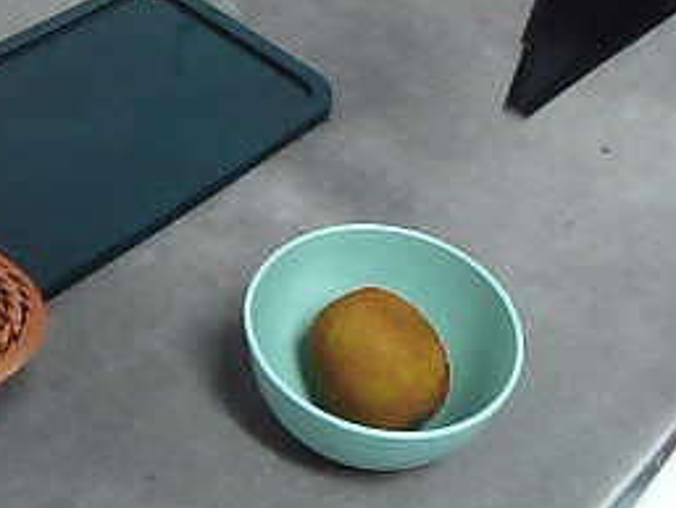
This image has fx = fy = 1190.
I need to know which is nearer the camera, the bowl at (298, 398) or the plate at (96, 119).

the bowl

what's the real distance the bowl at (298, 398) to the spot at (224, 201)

~17.2 centimeters

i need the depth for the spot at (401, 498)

~51.1 centimeters

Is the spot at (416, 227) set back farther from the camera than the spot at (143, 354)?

yes

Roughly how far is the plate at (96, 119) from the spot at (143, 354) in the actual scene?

~16.4 centimeters

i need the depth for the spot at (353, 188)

~64.7 centimeters

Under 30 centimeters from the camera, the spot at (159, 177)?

no

